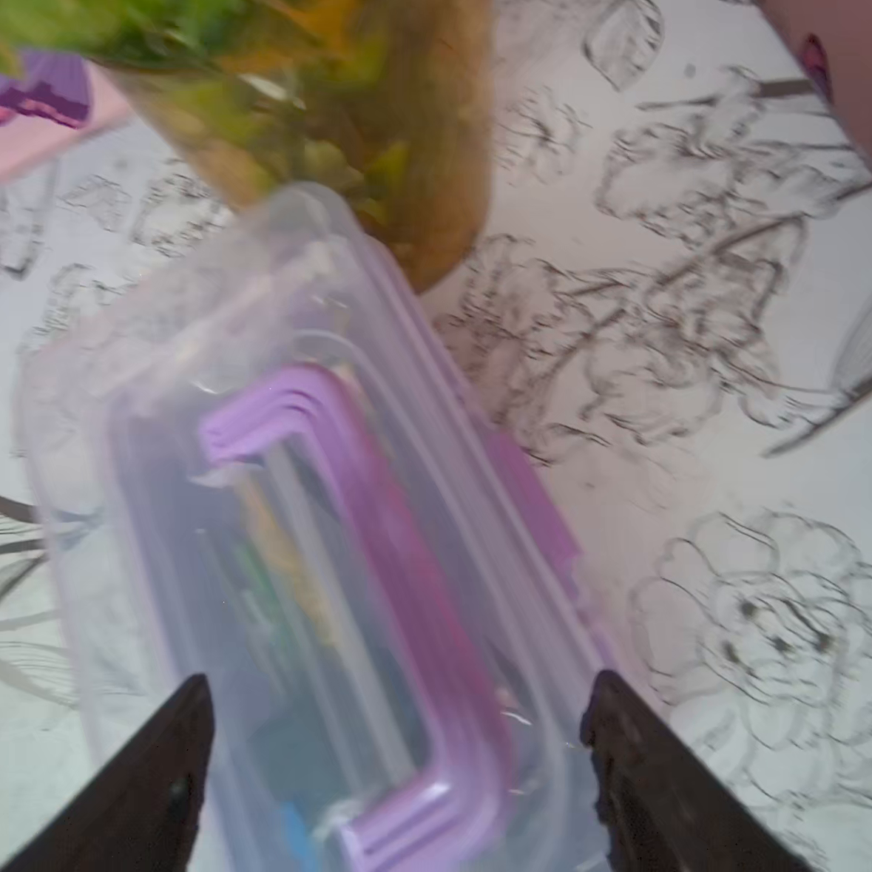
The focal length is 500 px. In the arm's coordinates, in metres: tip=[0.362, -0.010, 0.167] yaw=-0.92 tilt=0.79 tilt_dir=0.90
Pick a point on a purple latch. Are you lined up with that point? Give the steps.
Purple latch: pixel (438, 821)
Spot straight below the gripper: (480, 633)
Offset right in the picture ≈ 0.001 m
Offset up in the picture ≈ -0.027 m
Picture right, in the arm's axes = (cos(yaw), sin(yaw)) = (cos(-0.92), sin(-0.92)) = (0.606, -0.796)
Picture up, in the arm's axes = (-sin(yaw), cos(yaw)) = (0.796, 0.606)
Move = offset right · picture right + offset up · picture up = 0.001 · (0.606, -0.796) + (-0.027) · (0.796, 0.606) = (-0.021, -0.017) m
New position = tip + move = (0.362, -0.010) + (-0.021, -0.017) = (0.341, -0.027) m
Distance to move = √((-0.021)² + (-0.017)²) = 0.027 m
Lined up (within 0.02 m)? 0.027 ≥ 0.02, so no
